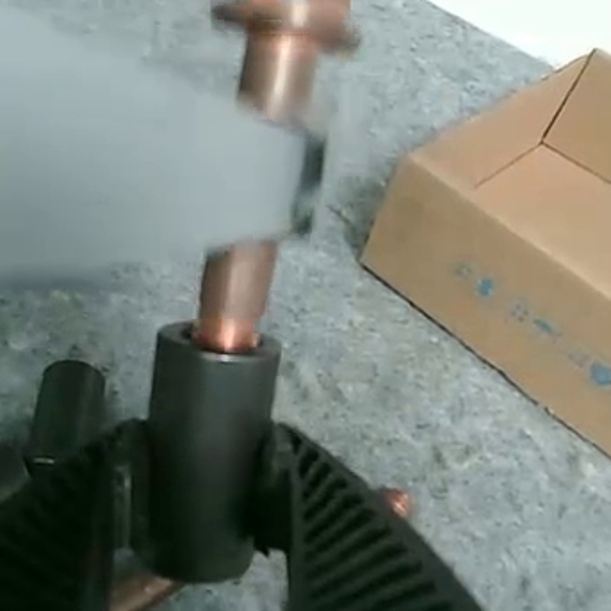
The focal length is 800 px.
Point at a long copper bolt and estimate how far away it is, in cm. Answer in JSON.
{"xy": [289, 4], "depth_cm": 10.3}
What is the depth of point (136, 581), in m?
0.193
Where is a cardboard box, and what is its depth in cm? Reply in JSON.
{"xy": [594, 214], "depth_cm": 34.7}
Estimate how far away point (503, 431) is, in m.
0.256
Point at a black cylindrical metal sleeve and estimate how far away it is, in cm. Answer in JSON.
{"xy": [211, 398], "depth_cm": 11.4}
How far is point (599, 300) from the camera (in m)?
0.234
